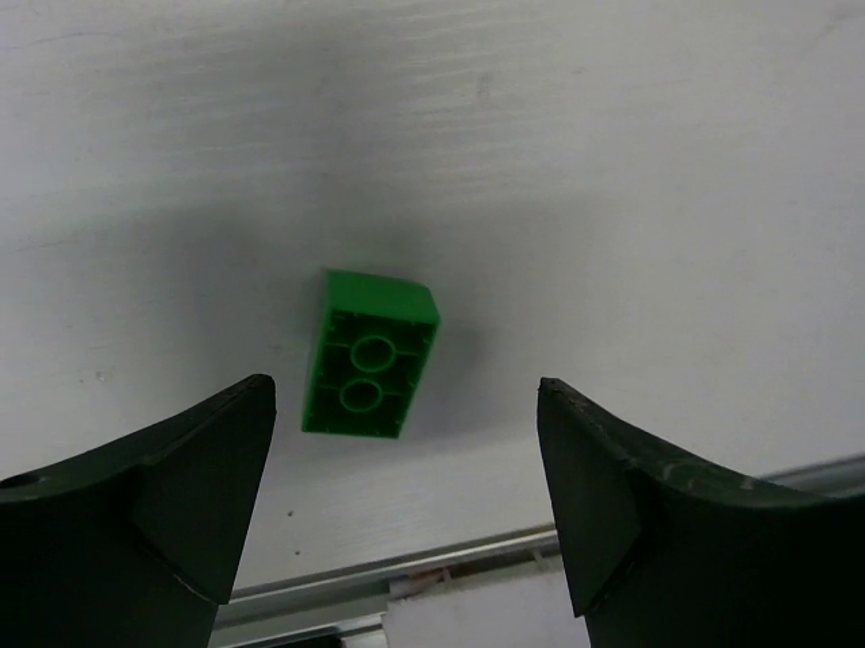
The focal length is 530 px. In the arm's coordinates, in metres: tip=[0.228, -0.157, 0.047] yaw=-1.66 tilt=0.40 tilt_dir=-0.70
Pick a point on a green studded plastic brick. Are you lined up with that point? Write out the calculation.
Green studded plastic brick: pixel (380, 323)
Where the gripper would land: (395, 363)
Error right in the picture ≈ -0.003 m
Error up in the picture ≈ 0.014 m
Picture right, in the arm's axes = (cos(yaw), sin(yaw)) = (cos(-1.66), sin(-1.66)) = (-0.089, -0.996)
Picture up, in the arm's axes = (-sin(yaw), cos(yaw)) = (0.996, -0.089)
Move = error right × picture right + error up × picture up = -0.003 × (-0.089, -0.996) + 0.014 × (0.996, -0.089) = (0.014, 0.002) m
Target = tip + move = (0.228, -0.157) + (0.014, 0.002) = (0.242, -0.155) m
Length of the move = √(0.014² + 0.002²) = 0.014 m
Lined up (within 0.02 m)? 0.014 < 0.02, so yes
